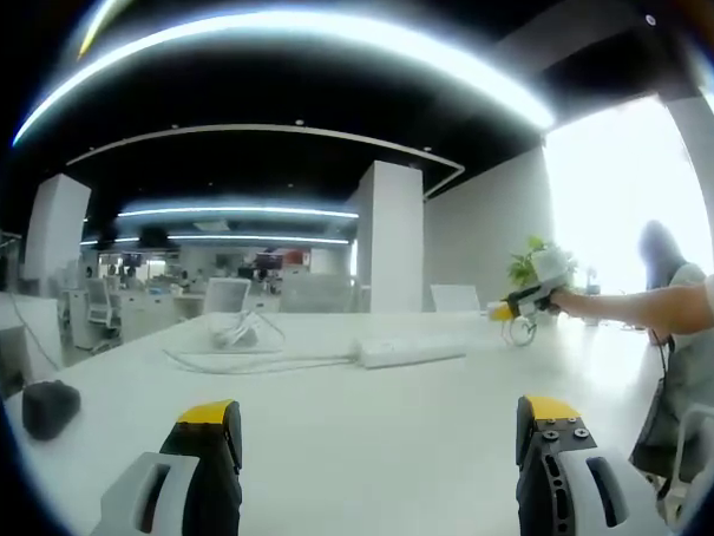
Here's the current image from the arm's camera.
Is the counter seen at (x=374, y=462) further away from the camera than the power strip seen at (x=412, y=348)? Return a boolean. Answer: False
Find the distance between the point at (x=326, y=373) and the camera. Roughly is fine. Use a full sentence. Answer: The point at (x=326, y=373) appears at a camera distance of 32 cm.
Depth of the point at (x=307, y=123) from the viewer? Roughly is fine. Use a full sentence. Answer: The point at (x=307, y=123) lies at roughly 269 cm from the camera.
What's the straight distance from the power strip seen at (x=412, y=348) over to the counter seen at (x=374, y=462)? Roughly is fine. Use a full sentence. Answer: As the crow flies, the power strip seen at (x=412, y=348) to the counter seen at (x=374, y=462) is 24 cm.
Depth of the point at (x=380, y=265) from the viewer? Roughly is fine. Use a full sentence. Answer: As far as I can tell, the point at (x=380, y=265) is 332 cm from the camera.
